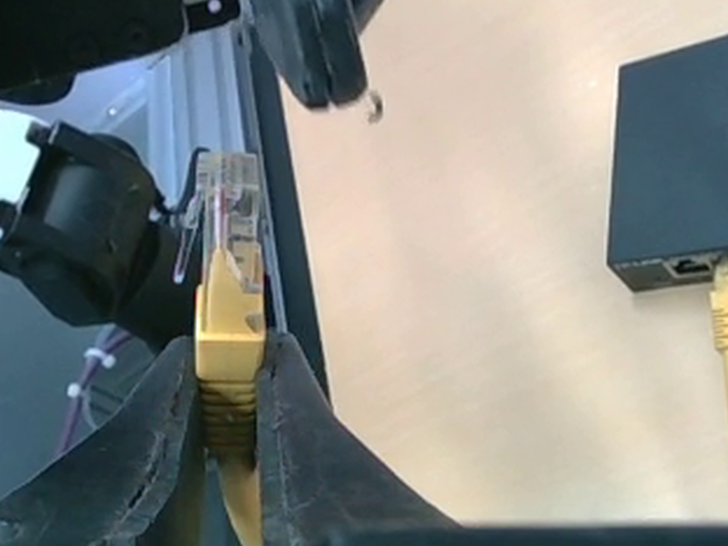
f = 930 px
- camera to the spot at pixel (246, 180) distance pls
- Looks like 4.5 inches.
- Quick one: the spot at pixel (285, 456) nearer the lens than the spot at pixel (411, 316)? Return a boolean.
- True
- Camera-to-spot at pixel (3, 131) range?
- The spot at pixel (3, 131) sits about 17.1 inches away.
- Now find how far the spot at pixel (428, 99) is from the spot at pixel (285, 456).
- approx 17.7 inches
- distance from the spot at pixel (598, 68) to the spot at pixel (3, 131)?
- I get 11.4 inches.
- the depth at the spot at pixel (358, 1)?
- About 6.2 inches.
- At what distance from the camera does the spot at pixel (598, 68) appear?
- It's roughly 17.9 inches from the lens.
